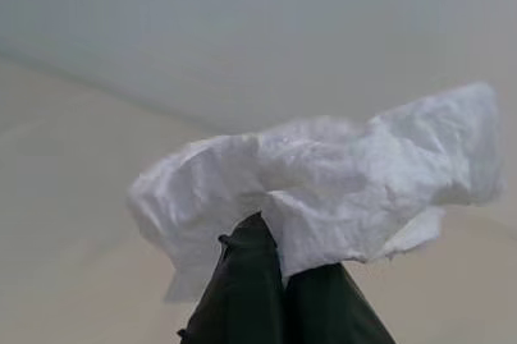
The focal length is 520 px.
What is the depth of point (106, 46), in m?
0.836
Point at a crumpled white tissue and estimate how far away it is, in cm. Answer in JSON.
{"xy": [324, 184], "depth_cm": 8.8}
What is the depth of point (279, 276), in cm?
7.7
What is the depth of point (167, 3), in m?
0.804
